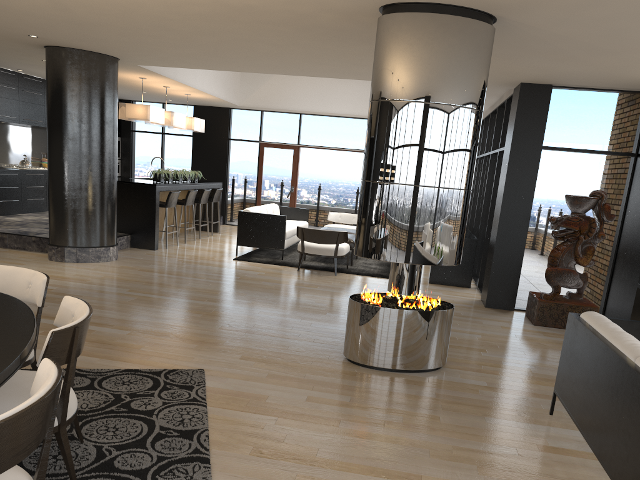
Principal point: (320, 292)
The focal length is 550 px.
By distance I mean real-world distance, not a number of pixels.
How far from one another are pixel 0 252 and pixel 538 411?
7316 mm

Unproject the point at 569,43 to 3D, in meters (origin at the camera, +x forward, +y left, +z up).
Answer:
(4.57, -2.07, 2.07)

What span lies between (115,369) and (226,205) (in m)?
9.86

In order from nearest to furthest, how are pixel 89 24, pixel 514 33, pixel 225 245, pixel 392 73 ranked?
pixel 392 73 → pixel 514 33 → pixel 89 24 → pixel 225 245

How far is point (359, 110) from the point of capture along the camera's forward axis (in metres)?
11.9

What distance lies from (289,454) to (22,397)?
1362mm

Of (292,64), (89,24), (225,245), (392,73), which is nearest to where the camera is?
(392,73)

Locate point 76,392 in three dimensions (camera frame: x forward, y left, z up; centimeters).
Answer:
(352, 155, -64)

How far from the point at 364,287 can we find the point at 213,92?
7.67 m

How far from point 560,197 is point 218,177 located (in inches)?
337

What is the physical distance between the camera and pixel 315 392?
392cm

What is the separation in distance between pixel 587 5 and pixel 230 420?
11.5ft

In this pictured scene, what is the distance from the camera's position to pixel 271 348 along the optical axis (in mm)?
4763

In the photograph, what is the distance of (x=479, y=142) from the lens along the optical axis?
36.4 ft

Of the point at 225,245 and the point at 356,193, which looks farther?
the point at 356,193

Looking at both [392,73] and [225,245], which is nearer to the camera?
[392,73]

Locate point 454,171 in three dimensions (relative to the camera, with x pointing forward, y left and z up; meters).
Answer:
(4.14, -1.01, 0.91)

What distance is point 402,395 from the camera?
4.00m

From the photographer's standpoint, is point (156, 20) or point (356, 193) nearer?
point (156, 20)

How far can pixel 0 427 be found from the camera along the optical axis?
1504 mm

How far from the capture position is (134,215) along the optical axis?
353 inches

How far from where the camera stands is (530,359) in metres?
5.10

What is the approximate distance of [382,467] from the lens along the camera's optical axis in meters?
3.00
